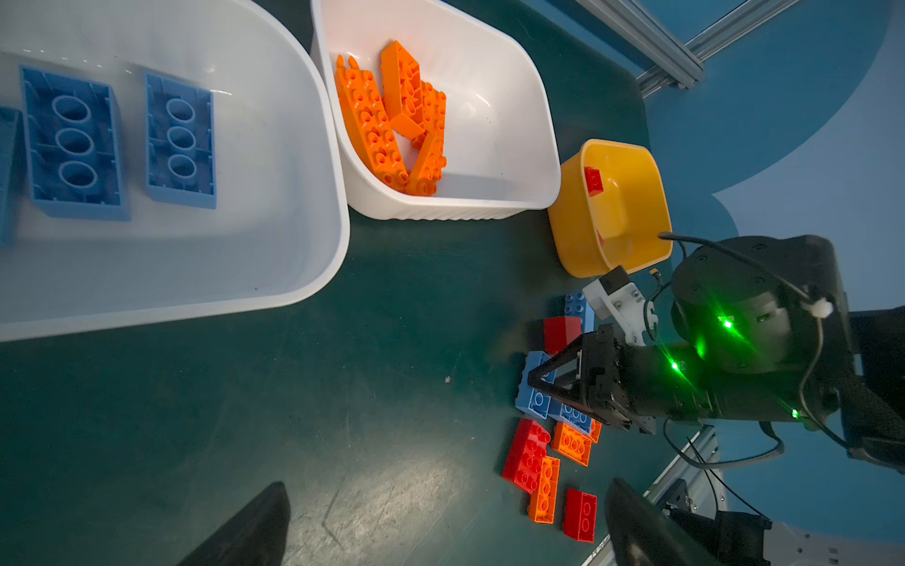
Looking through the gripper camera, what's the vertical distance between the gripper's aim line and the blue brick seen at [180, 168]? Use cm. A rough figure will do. up: 7cm
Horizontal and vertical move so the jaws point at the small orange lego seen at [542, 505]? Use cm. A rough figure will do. right: 10cm; down: 25cm
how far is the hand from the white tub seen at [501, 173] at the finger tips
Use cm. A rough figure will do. 34cm
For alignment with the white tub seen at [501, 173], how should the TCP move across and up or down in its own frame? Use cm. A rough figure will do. right: 6cm; up: 4cm
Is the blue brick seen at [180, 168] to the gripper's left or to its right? left
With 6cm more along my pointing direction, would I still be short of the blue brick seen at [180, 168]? yes
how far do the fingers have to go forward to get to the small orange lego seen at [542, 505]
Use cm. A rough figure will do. 15cm
